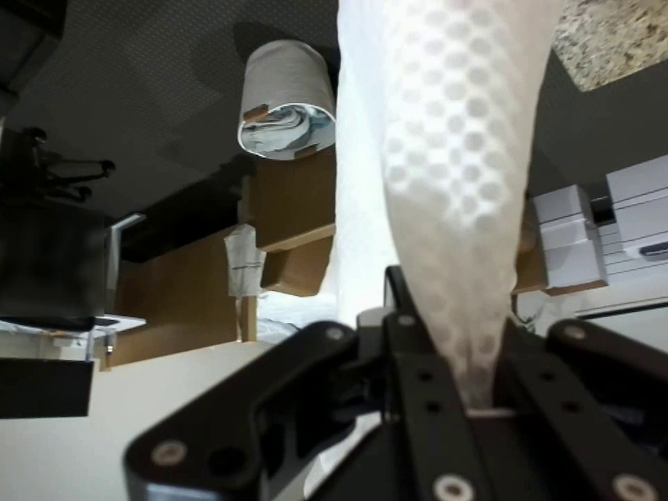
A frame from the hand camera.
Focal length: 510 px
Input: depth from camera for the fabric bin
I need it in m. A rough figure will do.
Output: About 1.9 m
